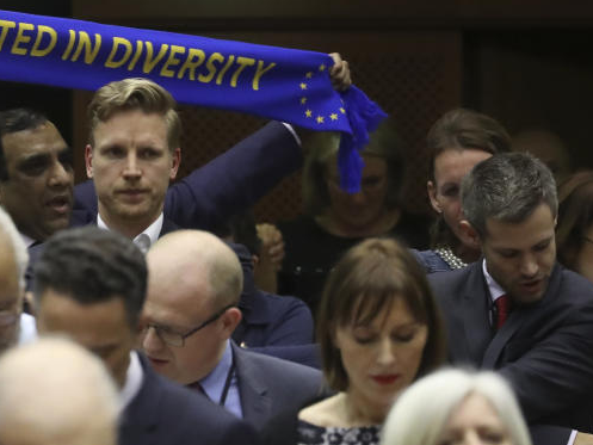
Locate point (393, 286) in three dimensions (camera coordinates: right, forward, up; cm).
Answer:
(19, 795, -13)

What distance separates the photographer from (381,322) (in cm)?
793

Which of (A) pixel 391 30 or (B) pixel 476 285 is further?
(A) pixel 391 30

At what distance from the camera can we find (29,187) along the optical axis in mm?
11881

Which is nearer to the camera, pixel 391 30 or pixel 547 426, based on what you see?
pixel 547 426

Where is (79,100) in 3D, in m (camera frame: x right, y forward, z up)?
(-0.91, 16.76, 0.51)

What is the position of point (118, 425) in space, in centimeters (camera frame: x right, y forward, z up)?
(-33, 739, -38)

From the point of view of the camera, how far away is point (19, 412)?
19.6 feet

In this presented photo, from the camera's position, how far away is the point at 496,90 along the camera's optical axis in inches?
713

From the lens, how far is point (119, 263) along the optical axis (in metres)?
7.43

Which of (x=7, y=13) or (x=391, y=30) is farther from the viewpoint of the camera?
(x=391, y=30)

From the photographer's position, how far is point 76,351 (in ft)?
20.6

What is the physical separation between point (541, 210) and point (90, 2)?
7108mm

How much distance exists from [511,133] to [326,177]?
163 inches

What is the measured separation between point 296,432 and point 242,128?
30.0 feet

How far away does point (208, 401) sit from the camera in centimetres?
773

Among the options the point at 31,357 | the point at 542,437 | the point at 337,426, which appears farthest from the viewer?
the point at 542,437

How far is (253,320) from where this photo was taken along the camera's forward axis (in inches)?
434

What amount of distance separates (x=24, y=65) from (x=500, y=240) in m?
2.66

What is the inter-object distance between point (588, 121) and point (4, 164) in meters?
8.13

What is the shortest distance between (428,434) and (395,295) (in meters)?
1.05

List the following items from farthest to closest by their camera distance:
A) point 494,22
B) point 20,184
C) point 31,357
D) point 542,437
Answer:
point 494,22 > point 20,184 > point 542,437 > point 31,357

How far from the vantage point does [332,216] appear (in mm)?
14181
